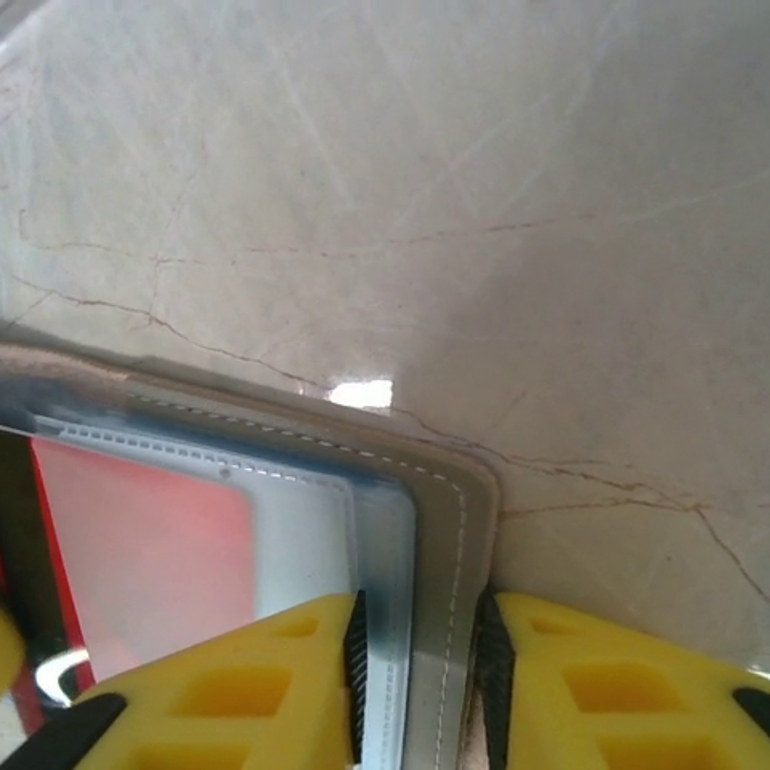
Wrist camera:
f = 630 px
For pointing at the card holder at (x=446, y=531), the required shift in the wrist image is up.
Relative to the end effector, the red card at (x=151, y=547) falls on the left.
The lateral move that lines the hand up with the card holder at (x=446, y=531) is 0.003 m right.
